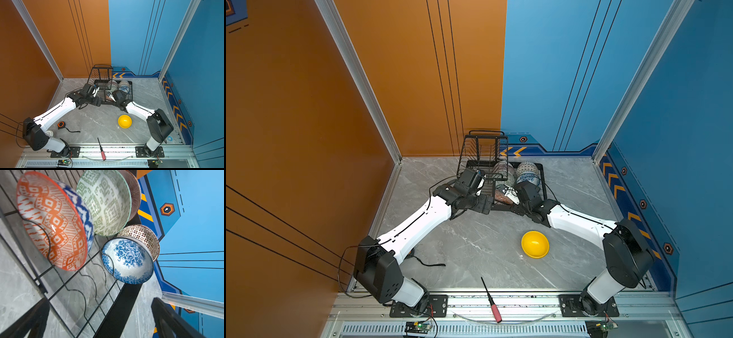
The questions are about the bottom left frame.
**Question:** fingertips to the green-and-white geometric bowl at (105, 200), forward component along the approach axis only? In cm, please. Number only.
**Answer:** 19.6

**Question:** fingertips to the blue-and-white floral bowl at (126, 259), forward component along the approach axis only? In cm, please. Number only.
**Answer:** 16.8

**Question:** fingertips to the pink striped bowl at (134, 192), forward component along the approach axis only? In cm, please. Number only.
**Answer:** 17.5

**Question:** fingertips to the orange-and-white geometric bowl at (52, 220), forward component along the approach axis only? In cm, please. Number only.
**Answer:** 11.4

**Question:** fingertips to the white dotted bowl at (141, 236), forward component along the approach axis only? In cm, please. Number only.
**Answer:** 16.4

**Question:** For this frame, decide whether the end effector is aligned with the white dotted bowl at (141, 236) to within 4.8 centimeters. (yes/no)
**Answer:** no

